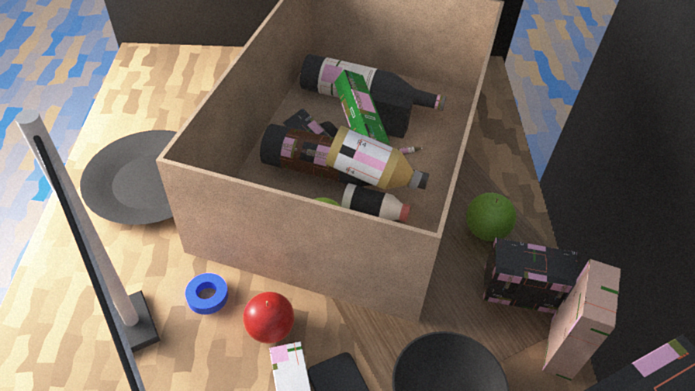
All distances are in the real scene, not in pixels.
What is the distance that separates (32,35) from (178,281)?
1949 mm

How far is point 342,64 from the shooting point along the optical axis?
1.164 m

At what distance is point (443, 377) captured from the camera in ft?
2.670

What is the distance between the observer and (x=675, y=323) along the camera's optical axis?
39.98 inches

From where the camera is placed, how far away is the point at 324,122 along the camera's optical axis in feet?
3.773

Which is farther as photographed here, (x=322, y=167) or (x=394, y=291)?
(x=322, y=167)

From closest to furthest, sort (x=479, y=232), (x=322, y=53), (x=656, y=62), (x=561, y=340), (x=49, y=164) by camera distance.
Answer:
(x=49, y=164)
(x=561, y=340)
(x=479, y=232)
(x=656, y=62)
(x=322, y=53)

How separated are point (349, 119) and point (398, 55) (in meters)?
0.313

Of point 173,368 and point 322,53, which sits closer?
point 173,368

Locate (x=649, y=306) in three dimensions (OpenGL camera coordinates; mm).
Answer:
(588, -217, -1101)

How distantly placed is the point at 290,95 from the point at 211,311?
53.4cm

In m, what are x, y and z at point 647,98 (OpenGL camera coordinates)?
(0.600, 0.195, -1.131)

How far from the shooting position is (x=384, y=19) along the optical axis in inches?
46.79

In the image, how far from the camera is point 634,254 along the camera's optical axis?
1.163m

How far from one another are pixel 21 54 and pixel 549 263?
2.239 m

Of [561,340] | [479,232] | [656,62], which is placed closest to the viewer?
[561,340]

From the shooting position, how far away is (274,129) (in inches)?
40.10

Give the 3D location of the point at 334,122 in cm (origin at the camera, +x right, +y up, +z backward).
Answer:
(-2.6, 14.9, -116.3)

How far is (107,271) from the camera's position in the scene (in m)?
0.730

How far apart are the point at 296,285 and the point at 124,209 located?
0.342 meters

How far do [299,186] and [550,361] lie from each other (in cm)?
51.4

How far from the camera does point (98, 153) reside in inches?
41.57

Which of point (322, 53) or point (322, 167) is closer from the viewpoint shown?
point (322, 167)
